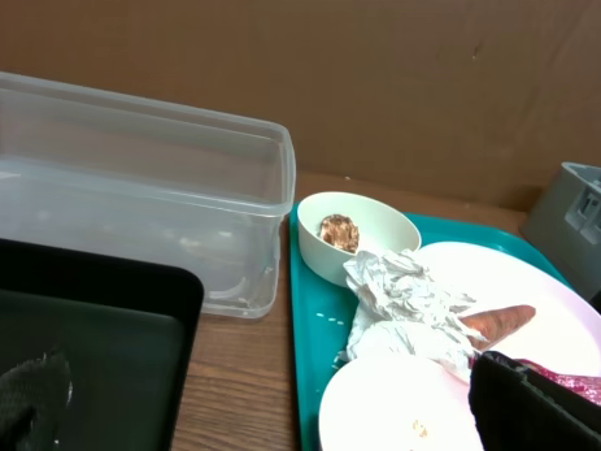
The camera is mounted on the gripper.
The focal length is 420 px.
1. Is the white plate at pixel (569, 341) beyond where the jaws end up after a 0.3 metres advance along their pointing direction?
nope
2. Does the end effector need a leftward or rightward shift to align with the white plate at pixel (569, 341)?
Right, I think.
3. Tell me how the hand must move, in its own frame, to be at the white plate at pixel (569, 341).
It's 0.266 metres right, 0.189 metres down and 0.216 metres forward.
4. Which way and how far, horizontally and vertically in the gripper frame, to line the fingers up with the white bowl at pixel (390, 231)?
Aligning the claw with the white bowl at pixel (390, 231) in the tool frame takes 0.122 metres right and 0.131 metres down.
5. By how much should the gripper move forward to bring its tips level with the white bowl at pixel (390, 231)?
0.313 metres forward.
